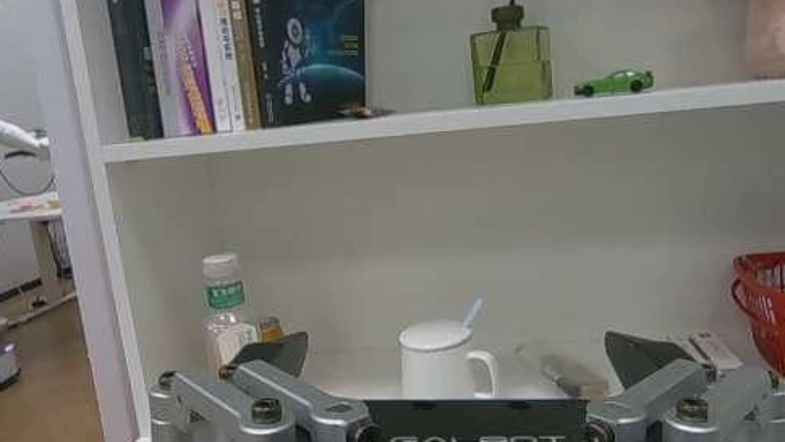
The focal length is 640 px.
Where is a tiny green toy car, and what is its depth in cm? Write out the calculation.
Pixel: (615, 85)
Edge pixels: (574, 86), (652, 80)
Size in pixels = sqrt((652 - 574)^2 + (86 - 80)^2) = 78 px
True size ≈ 3.1 cm
Distance = focal length * true size / size in pixels = 640 * 3.1 / 78 = 25.4 cm
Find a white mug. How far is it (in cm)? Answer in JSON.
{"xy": [439, 360], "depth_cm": 27.0}
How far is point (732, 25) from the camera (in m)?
0.311
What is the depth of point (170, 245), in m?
0.319
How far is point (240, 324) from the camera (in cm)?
28.9
